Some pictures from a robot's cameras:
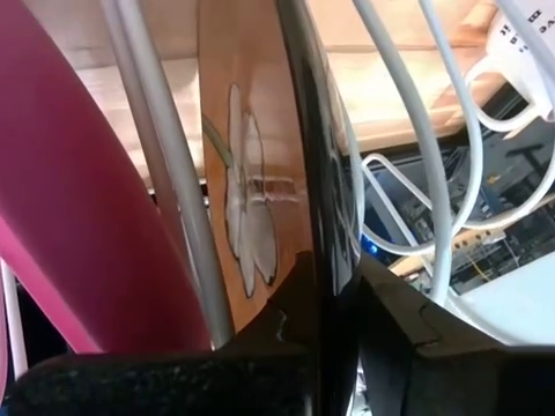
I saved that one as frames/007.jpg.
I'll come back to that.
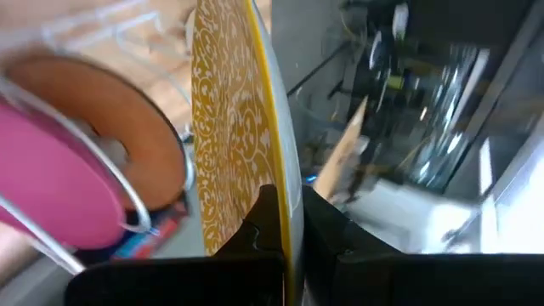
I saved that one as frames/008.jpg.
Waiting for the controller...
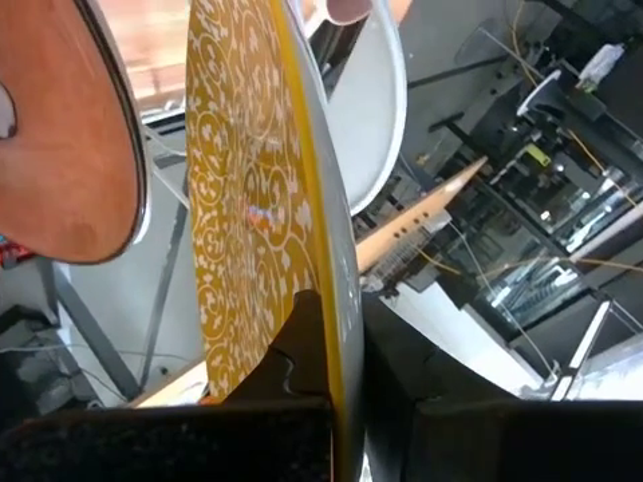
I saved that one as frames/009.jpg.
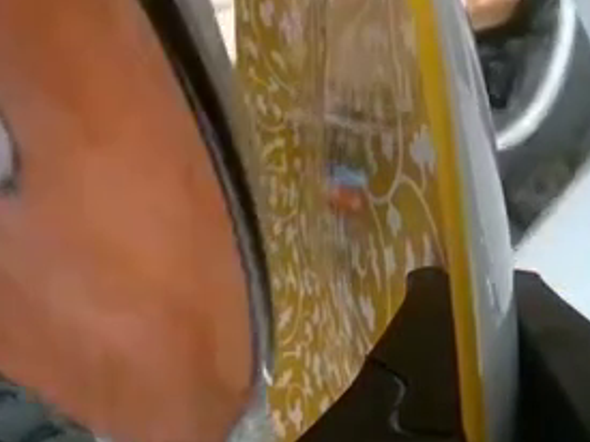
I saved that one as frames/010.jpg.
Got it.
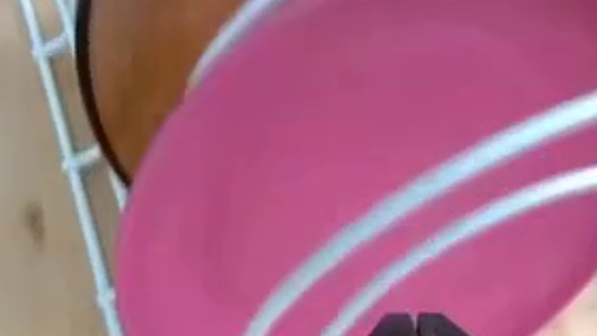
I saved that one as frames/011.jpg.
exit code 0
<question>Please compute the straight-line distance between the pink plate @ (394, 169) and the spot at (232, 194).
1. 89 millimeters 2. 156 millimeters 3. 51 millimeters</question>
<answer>3. 51 millimeters</answer>
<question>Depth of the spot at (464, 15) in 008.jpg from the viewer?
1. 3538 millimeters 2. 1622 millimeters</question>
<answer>1. 3538 millimeters</answer>
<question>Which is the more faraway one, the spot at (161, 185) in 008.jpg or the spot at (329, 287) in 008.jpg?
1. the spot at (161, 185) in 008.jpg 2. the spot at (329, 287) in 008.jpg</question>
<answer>1. the spot at (161, 185) in 008.jpg</answer>
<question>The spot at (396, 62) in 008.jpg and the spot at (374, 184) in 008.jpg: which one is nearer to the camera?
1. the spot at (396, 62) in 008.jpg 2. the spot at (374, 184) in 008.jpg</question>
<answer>1. the spot at (396, 62) in 008.jpg</answer>
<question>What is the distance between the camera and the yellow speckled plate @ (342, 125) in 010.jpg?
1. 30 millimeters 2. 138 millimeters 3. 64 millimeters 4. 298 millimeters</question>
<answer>2. 138 millimeters</answer>
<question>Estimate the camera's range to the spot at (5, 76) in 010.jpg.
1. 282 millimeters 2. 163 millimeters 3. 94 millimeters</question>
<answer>2. 163 millimeters</answer>
